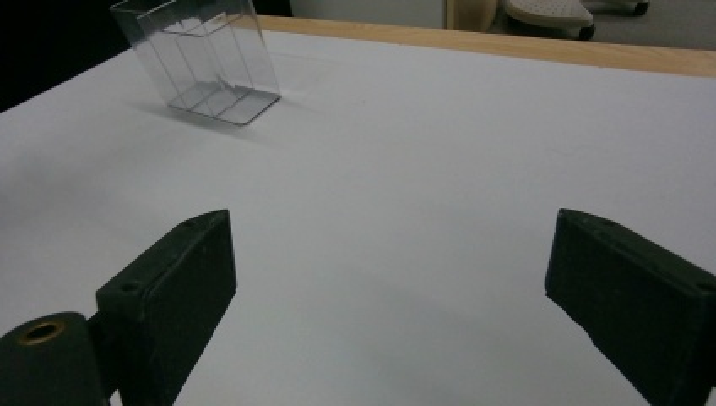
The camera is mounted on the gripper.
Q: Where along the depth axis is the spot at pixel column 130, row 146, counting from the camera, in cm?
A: 34.8 centimeters.
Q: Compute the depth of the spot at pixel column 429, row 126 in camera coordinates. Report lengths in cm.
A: 30.0 centimeters.
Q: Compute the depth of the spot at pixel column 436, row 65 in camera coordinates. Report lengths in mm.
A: 370 millimeters.
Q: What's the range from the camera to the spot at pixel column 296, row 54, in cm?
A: 43.6 centimeters.
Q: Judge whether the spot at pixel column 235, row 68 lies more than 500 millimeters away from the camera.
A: No.
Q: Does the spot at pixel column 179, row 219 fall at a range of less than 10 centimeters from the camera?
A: No.
